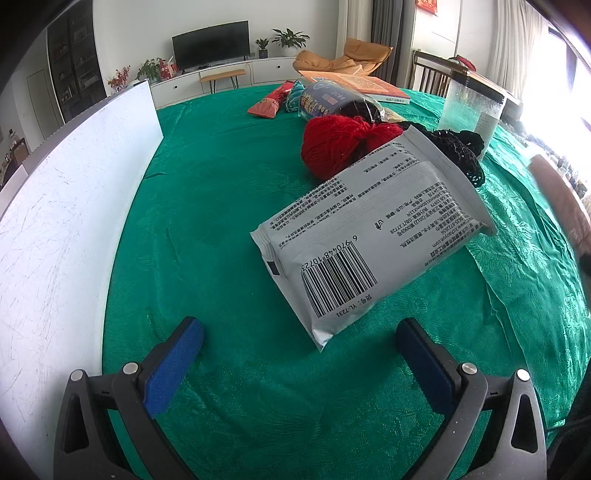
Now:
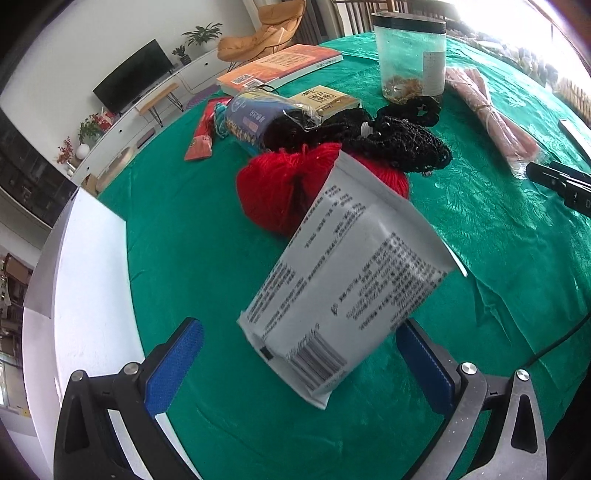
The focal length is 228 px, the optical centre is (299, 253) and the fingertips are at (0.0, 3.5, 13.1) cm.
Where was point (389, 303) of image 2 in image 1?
[434, 228]
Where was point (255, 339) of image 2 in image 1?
[268, 250]
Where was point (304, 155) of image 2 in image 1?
[374, 125]
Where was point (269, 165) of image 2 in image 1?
[344, 120]
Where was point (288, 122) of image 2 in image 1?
[363, 108]
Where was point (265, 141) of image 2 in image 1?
[340, 113]
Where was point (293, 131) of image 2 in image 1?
[363, 116]
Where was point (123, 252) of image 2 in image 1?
[149, 156]
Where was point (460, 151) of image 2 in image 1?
[486, 197]
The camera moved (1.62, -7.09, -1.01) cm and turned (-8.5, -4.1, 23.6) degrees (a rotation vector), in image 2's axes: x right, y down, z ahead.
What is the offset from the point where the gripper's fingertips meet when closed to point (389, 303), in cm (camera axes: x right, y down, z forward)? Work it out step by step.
Match in image 1: (434, 228)
Lens distortion: too large to triangulate
Depth by eye: about 9.3 cm
Right of the camera: about 3.9 cm
Down from the camera: about 2.2 cm
From the fingertips = (right, down, depth) - fingertips = (3.9, 2.2, 9.3) - (0.0, 3.5, 13.1) = (3.9, -1.3, -3.8) cm
Between the fingers? no
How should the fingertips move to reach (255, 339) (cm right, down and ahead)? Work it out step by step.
Match in image 1: (268, 250)
Lens distortion: small
With the camera's turn undone = (268, 250) rotated by (8.5, 4.1, -23.6) degrees = (278, 226)
Disparity in y = 226 - 339 = -113 px
Pixels from centre = 226 - 253 = -27 px
Depth = (focal length * move down - pixels from centre * move ahead) / disparity = (228 * (-7.09) - (-27) * (-1.01)) / (-113) = (-1616.52 - 27.27) / (-113) = -1643.79 / (-113) = 14.5 cm
Right of the camera: about -3.0 cm
Down from the camera: about 5.9 cm
From the fingertips = (right, down, depth) - fingertips = (-3.0, 5.9, 14.5) - (0.0, 3.5, 13.1) = (-3.0, 2.4, 1.4) cm
Between the fingers? no
